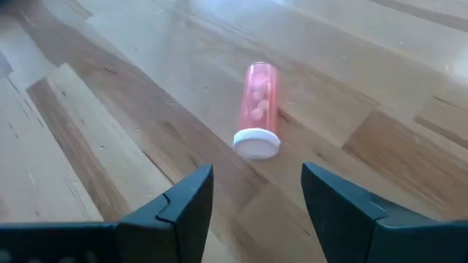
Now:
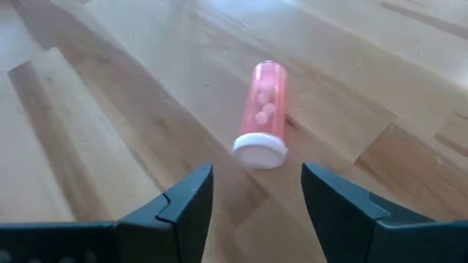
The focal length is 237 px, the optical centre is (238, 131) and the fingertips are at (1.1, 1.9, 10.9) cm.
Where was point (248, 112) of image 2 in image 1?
[245, 109]
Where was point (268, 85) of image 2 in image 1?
[261, 83]
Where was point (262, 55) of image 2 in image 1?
[255, 56]
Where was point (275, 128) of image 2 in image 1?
[269, 121]
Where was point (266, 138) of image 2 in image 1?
[262, 132]
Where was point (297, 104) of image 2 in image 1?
[288, 98]
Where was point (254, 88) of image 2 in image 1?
[248, 87]
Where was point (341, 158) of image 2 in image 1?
[329, 145]
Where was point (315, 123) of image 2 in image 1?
[305, 115]
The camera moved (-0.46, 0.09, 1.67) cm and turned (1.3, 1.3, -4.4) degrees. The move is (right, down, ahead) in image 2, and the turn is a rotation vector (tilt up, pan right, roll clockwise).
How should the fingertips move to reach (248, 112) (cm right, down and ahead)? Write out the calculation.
Match in image 1: (245, 109)
Lens distortion: small
Corrected for the turn = (245, 109) rotated by (-1.3, -1.3, 4.4) degrees = (241, 115)
Parallax in x = 241 - 248 = -7 px, too small to triangulate
Depth ≈ 14.3 cm
Right of the camera = (x - centre x) · depth / focal length = (248 - 238) · 14.3 / 237 = 0.6 cm
Down from the camera = (y - centre y) · depth / focal length = (112 - 131) · 14.3 / 237 = -1.1 cm
Offset = (right, down, depth) - fingertips = (0.6, -1.1, 14.3) - (1.1, 1.9, 10.9) = (-0.5, -3.0, 3.4) cm
Is that point where the fingertips would close? no
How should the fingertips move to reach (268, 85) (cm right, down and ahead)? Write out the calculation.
Match in image 1: (261, 83)
Lens distortion: small
Corrected for the turn = (261, 83) rotated by (-1.3, -1.3, 4.4) degrees = (259, 90)
Parallax in x = 259 - 268 = -9 px, too small to triangulate
Depth ≈ 14.6 cm
Right of the camera = (x - centre x) · depth / focal length = (268 - 238) · 14.6 / 237 = 1.8 cm
Down from the camera = (y - centre y) · depth / focal length = (85 - 131) · 14.6 / 237 = -2.8 cm
Offset = (right, down, depth) - fingertips = (1.8, -2.8, 14.6) - (1.1, 1.9, 10.9) = (0.7, -4.7, 3.7) cm
Is that point where the fingertips would close? no
